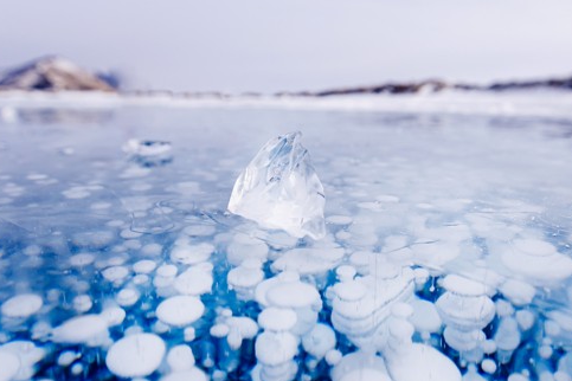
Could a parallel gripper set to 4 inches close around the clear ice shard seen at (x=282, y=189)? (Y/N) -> N
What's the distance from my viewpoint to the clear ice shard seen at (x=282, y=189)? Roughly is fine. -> about 39 inches
